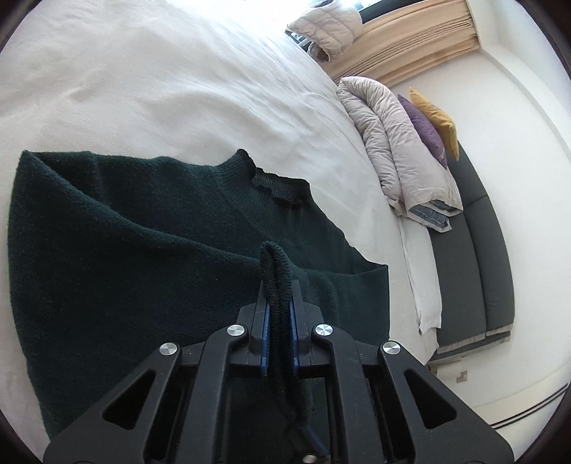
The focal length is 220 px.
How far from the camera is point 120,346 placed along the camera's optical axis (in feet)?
0.301

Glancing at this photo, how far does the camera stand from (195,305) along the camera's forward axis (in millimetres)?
140

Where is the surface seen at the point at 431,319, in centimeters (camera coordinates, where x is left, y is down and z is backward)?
(-76.5, 45.6, -84.5)

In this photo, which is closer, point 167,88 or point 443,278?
point 167,88

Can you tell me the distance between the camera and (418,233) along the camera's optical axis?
3.260 feet

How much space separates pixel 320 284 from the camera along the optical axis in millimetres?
229

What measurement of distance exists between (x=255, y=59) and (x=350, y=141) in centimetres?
47.8

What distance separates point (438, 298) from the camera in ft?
3.024

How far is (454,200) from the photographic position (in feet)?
3.345

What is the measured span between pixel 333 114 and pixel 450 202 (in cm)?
89.3

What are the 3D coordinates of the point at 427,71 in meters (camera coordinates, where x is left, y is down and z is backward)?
(-1.666, -1.761, -1.568)

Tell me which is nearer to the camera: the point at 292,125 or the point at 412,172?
the point at 292,125

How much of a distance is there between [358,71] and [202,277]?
234.3 cm

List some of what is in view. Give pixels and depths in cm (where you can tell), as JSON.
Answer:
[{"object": "white bed", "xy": [161, 89], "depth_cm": 18.6}, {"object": "dark sofa", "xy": [475, 271]}, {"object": "wide bed", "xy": [178, 89], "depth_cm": 20.7}, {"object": "dark green knitted sweater", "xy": [125, 250], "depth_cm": 11.1}]

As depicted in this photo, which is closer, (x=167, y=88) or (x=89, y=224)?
(x=89, y=224)

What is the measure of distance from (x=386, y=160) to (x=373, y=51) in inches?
60.51

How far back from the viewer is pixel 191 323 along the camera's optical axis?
0.438 feet

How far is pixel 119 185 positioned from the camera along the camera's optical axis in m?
0.120
